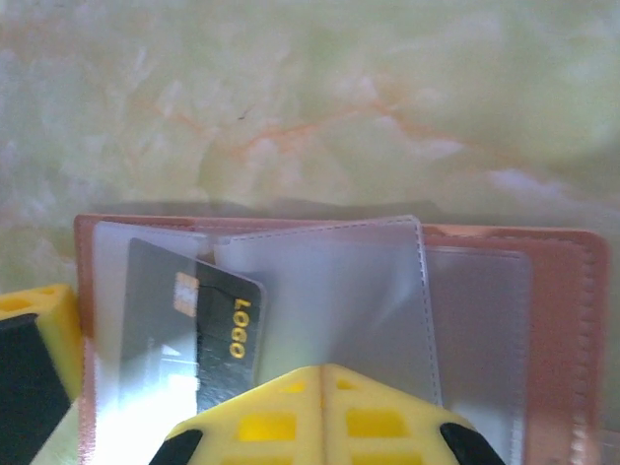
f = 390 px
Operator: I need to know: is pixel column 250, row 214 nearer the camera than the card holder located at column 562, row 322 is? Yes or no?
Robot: No
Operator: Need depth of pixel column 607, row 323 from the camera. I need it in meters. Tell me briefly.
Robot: Pixel column 607, row 323 is at a depth of 0.08 meters.
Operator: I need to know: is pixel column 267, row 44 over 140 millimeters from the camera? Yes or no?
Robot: No
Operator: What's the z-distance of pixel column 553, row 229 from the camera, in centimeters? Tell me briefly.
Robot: The distance from the camera to pixel column 553, row 229 is 8 centimeters.
